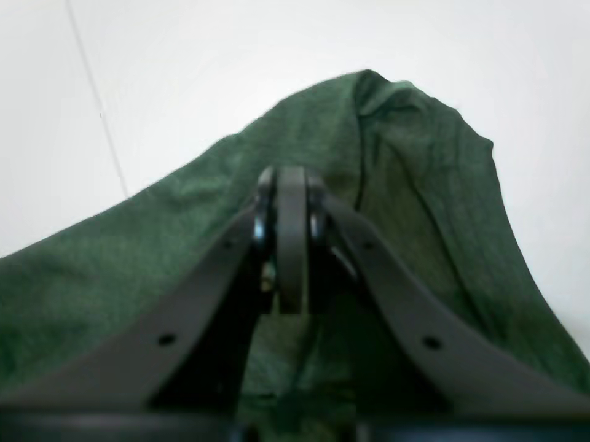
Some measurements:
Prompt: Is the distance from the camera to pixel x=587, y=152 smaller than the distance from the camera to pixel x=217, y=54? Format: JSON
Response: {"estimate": true}

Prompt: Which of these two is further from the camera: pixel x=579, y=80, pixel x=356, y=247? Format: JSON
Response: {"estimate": "pixel x=579, y=80"}

